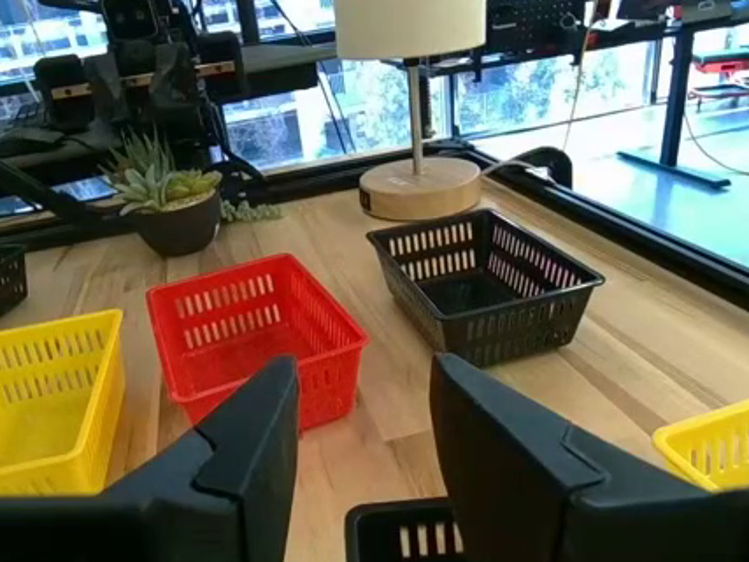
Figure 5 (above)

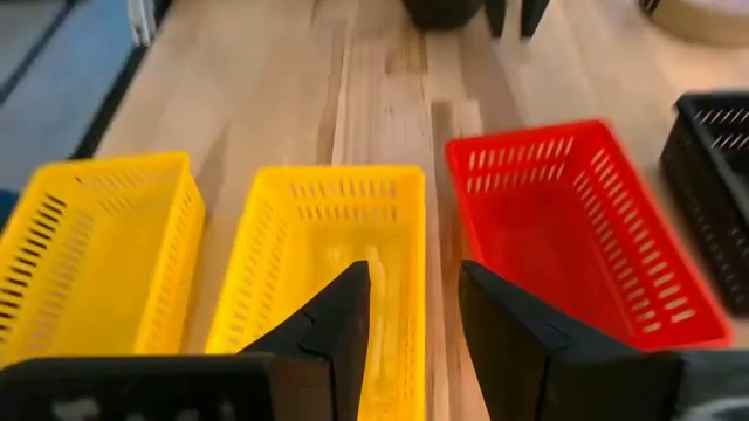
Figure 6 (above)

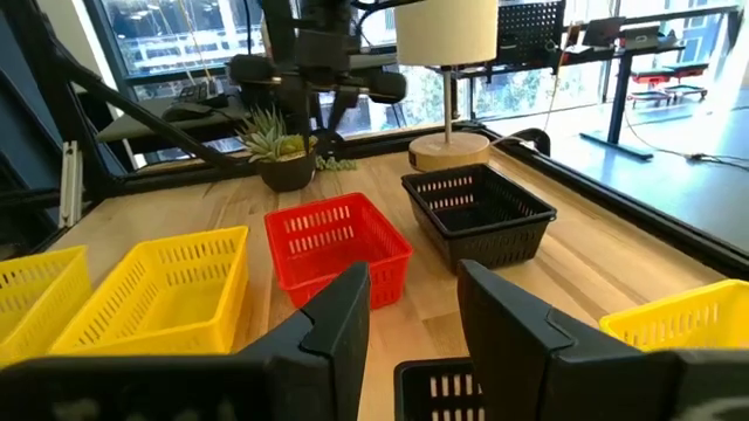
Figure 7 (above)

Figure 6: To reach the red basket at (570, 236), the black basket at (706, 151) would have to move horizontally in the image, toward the left.
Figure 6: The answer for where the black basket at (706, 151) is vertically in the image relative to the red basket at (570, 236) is up.
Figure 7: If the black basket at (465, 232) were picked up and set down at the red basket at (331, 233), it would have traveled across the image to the left.
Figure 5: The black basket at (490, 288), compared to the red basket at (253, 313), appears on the right side in the image.
